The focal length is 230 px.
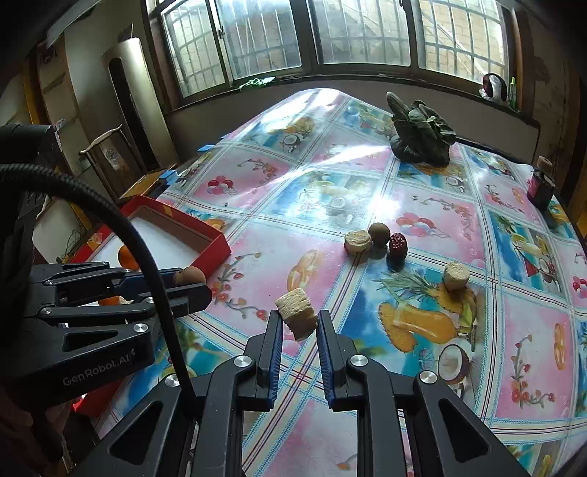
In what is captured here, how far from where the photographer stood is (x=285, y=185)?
32.6 centimetres

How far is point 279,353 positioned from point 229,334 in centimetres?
10.5

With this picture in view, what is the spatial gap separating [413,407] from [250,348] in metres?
0.069

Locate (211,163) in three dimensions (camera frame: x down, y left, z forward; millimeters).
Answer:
(-178, 152, 366)

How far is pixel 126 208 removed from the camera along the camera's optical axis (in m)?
0.320

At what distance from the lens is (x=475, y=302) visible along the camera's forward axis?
15.8cm

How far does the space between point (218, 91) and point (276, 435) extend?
6.370 feet

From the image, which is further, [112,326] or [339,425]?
[339,425]

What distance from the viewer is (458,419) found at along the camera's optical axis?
0.145 feet

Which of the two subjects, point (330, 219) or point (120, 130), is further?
point (120, 130)

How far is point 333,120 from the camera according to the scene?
1.339 ft

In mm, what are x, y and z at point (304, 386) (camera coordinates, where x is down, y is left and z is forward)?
(90, -6, 144)

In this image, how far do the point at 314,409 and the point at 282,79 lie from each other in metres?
1.490

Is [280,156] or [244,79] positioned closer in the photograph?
[280,156]

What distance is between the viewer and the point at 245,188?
0.340 meters

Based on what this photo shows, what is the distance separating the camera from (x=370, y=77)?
0.841 meters

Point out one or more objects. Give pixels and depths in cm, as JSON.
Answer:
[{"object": "brown ball fruit", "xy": [378, 233], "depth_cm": 20.8}, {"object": "dark red fruit", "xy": [397, 244], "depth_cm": 19.6}, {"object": "pale ridged chunk", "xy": [296, 318], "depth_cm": 11.2}]

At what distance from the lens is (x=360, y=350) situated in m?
0.156
